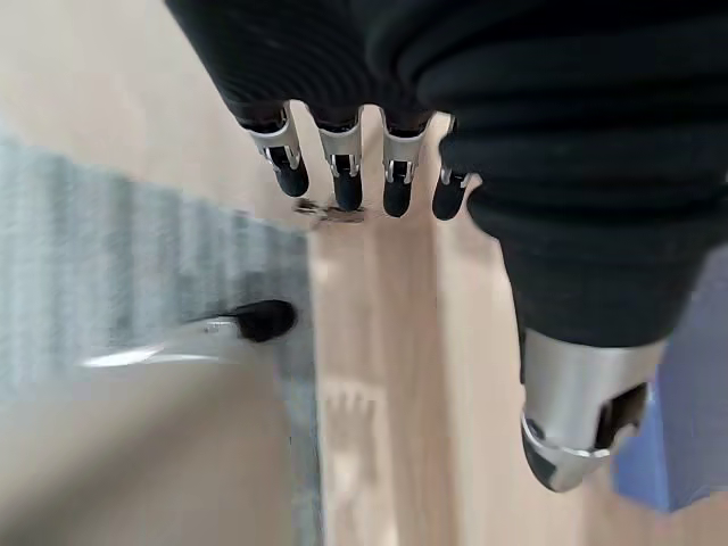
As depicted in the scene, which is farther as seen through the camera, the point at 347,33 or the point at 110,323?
the point at 110,323

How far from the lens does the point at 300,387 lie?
62.5cm

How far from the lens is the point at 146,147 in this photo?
1.423 ft

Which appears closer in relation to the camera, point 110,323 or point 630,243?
point 630,243

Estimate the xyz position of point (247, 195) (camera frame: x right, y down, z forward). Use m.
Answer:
(-0.185, -0.146, 0.530)

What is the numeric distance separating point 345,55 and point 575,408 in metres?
0.084

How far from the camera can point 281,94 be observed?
0.085m

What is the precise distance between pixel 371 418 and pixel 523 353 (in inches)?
21.93

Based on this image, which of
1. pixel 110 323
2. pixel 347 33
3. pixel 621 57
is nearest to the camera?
pixel 621 57

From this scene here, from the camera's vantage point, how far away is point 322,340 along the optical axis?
58.1cm

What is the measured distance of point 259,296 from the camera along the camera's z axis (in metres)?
0.617

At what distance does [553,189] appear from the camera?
2.13 inches

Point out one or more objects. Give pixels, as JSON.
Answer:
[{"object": "blue folder", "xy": [696, 437]}]

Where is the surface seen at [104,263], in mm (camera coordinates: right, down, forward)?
(-410, -45, 548)

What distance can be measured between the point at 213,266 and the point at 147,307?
11.6 centimetres

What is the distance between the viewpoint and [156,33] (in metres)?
0.258

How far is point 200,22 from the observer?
0.218 feet

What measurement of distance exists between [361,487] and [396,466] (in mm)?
67
